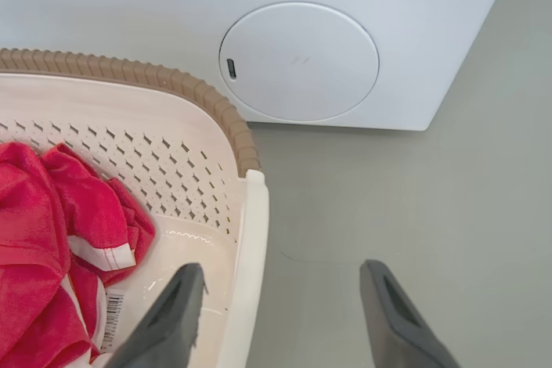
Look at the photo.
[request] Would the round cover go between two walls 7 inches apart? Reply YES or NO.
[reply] YES
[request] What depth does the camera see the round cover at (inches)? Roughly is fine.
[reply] roughly 11 inches
